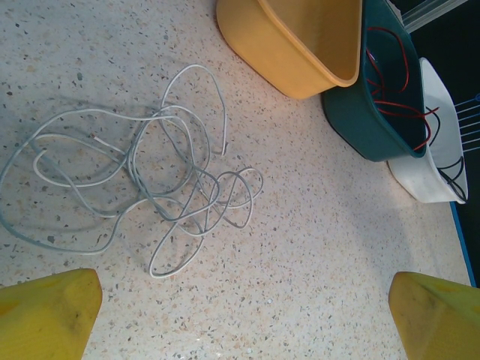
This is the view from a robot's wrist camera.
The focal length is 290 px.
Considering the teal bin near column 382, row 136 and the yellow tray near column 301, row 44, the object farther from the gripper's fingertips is the teal bin.
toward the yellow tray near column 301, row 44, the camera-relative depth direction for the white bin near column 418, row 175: closer
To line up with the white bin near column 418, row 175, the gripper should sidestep right.
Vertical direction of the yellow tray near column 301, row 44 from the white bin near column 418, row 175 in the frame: up
